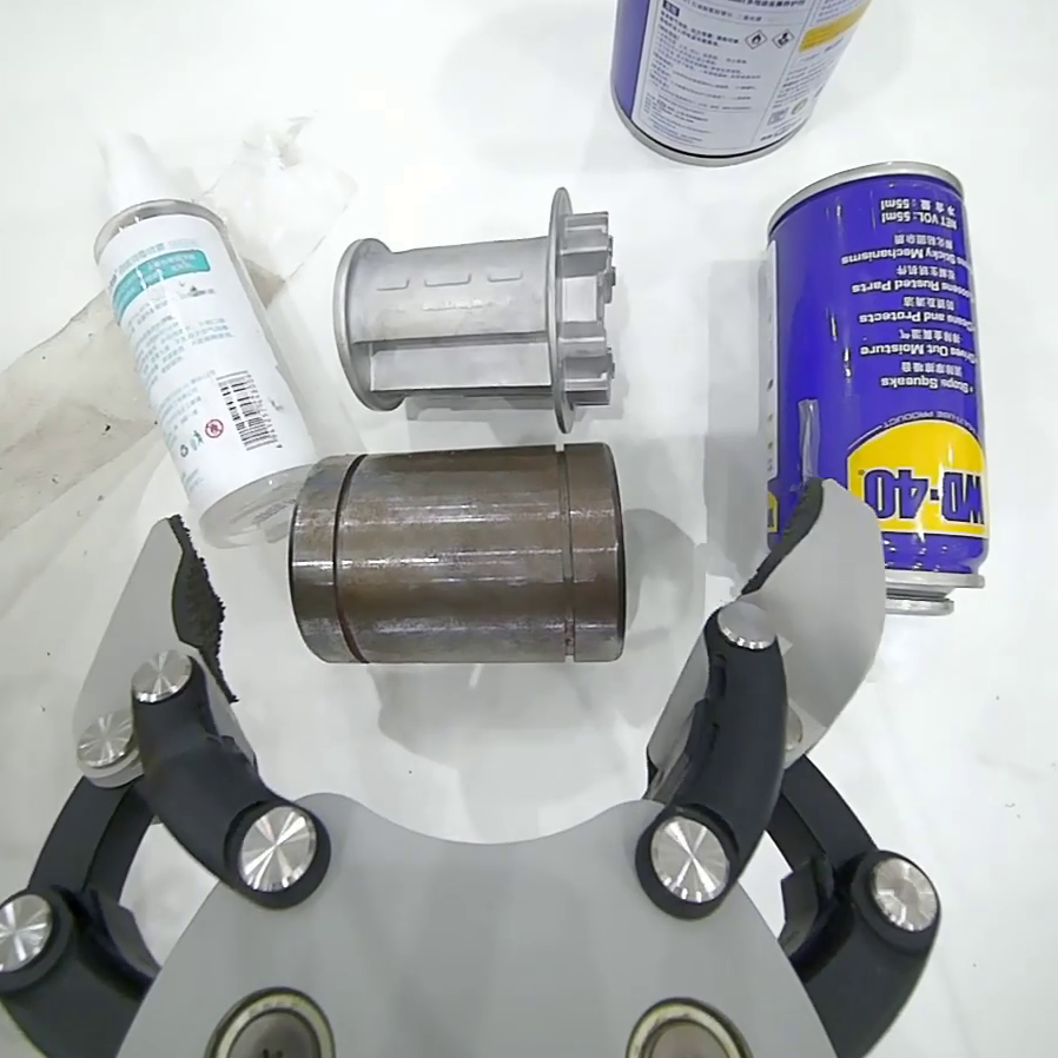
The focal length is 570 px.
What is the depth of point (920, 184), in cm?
11.6
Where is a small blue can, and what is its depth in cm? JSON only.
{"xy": [879, 384], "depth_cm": 11.5}
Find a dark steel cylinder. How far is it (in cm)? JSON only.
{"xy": [455, 562], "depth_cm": 10.7}
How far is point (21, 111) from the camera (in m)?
0.213
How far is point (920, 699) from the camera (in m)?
0.143
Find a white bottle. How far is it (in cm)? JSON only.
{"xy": [192, 358], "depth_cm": 14.8}
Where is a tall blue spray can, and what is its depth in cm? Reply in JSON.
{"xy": [727, 8], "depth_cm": 12.0}
